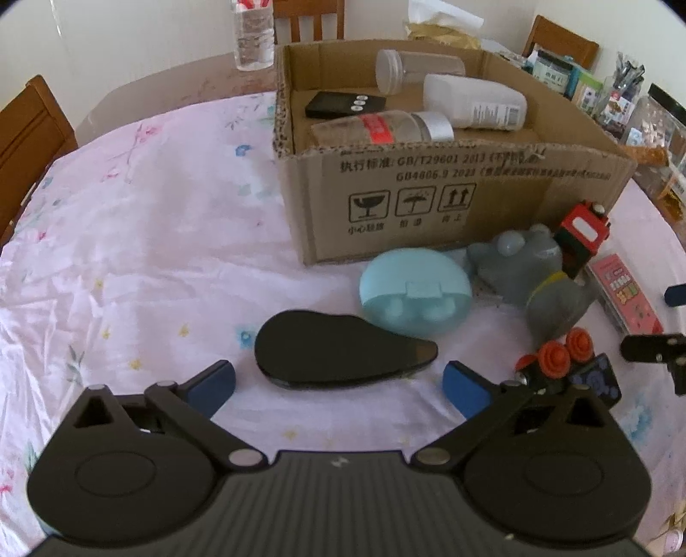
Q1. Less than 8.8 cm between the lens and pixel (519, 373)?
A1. Nope

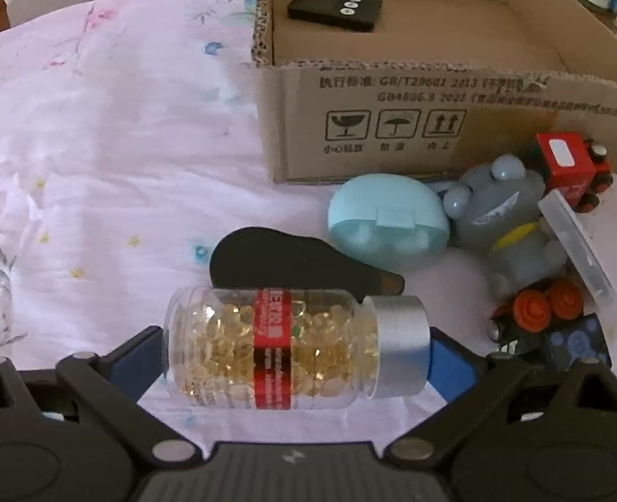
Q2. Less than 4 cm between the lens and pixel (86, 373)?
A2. Nope

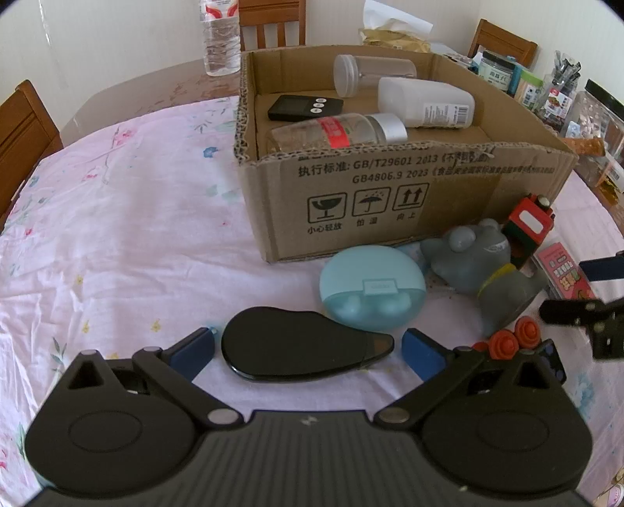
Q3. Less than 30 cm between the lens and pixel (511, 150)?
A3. Yep

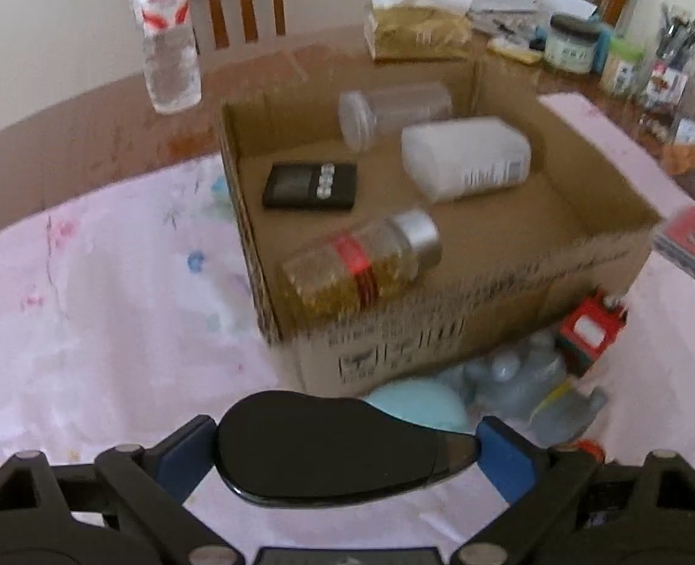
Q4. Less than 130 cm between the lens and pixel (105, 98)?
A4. Yep

